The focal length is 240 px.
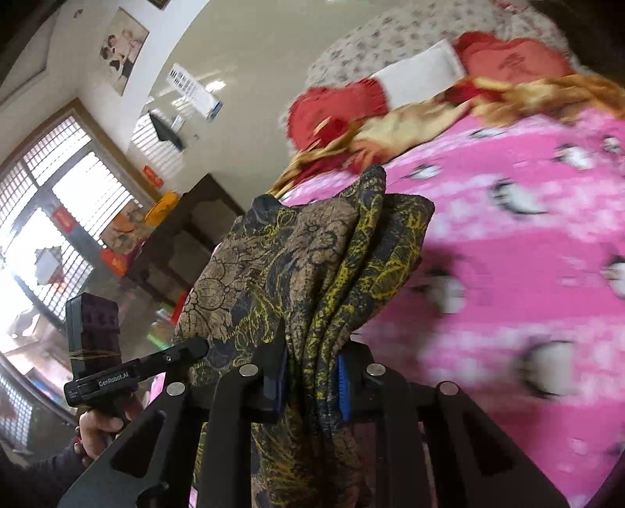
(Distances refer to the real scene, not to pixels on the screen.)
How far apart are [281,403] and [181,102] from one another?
1867mm

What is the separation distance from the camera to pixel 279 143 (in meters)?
1.305

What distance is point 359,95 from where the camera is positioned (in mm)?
590

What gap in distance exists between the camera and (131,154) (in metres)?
1.728

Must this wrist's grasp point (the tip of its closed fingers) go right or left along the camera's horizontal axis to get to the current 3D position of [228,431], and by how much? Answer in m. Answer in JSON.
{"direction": "left", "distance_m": 0.023}

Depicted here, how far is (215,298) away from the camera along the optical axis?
8.39 inches

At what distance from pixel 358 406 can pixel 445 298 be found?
0.145 metres

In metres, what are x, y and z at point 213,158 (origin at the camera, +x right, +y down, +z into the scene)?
(-0.742, -0.772, 1.563)

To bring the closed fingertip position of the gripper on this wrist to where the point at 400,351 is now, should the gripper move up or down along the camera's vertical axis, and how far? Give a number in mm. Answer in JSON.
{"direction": "down", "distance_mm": 34}

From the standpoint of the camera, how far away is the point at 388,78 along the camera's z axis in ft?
1.814

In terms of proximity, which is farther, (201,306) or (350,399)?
(201,306)

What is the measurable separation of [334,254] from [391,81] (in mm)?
741

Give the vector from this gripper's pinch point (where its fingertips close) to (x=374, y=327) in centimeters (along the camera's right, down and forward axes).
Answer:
(5.3, 2.0, 7.3)

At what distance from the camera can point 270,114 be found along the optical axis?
1160 millimetres

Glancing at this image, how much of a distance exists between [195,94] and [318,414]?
1758 millimetres

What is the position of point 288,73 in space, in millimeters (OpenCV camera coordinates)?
(-122, -949, 927)

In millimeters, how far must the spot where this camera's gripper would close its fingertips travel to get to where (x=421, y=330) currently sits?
98

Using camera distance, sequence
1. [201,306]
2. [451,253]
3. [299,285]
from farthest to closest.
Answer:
[201,306] → [451,253] → [299,285]

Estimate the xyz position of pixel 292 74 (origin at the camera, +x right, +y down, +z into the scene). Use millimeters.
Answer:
(-104, -941, 930)

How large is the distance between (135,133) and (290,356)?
2470 mm

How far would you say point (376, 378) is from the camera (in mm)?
71

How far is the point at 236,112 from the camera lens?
120.7 cm

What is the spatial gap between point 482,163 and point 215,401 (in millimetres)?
269

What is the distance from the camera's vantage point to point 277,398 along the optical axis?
0.068m

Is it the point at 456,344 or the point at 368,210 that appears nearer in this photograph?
the point at 368,210

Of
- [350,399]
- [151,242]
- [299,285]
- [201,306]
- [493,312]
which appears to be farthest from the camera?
[151,242]

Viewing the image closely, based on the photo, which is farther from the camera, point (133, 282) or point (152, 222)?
point (133, 282)
